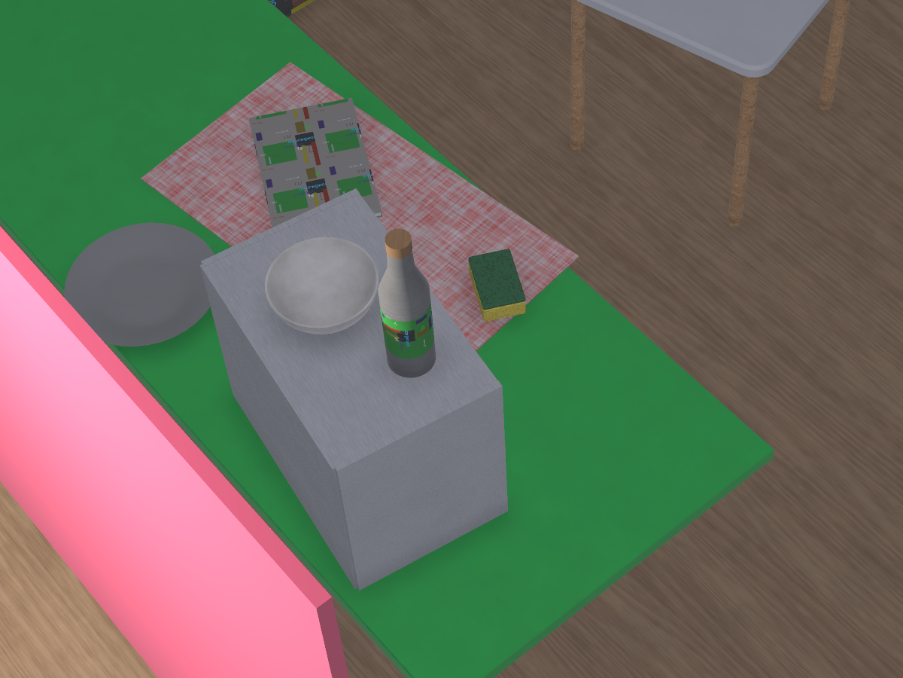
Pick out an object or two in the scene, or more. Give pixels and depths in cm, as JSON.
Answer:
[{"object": "plate", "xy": [140, 284], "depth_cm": 272.8}, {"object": "sponge", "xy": [497, 285], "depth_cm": 265.3}]

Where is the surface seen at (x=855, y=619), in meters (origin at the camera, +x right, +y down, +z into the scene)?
(0.705, 0.488, 3.222)

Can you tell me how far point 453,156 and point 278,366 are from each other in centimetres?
169.3

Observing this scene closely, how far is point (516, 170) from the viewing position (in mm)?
3863

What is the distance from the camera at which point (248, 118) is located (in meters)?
2.914

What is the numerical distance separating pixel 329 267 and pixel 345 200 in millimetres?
124

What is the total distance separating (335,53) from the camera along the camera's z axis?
4.087 m

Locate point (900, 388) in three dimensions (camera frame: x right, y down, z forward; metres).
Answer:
(0.849, 0.093, 3.499)

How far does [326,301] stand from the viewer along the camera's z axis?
2.317 metres

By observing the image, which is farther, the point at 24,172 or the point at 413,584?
the point at 24,172

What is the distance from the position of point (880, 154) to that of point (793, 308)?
45.1cm

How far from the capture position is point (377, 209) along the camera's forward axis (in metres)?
2.778

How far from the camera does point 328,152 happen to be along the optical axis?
2.849 metres

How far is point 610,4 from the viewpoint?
3.487 m

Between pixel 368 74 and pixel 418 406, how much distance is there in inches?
76.44

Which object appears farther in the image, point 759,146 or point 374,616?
point 759,146

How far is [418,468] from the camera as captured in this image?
2268 mm

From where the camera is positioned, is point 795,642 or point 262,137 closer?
point 262,137
